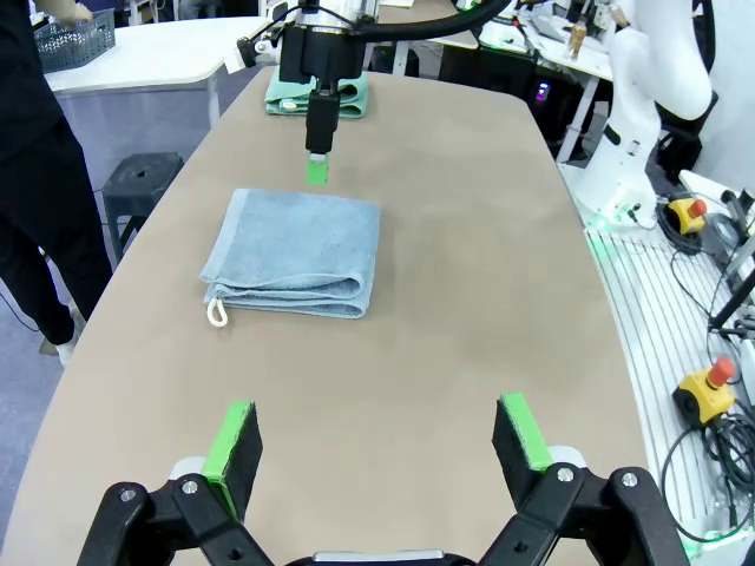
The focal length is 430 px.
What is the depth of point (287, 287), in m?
0.442
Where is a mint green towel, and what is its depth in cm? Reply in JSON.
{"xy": [296, 99], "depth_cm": 70.1}
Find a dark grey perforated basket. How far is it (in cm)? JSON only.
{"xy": [72, 41], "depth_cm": 85.3}
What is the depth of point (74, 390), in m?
0.339
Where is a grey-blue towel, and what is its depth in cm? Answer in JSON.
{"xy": [296, 251], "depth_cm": 48.0}
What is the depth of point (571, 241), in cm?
55.6
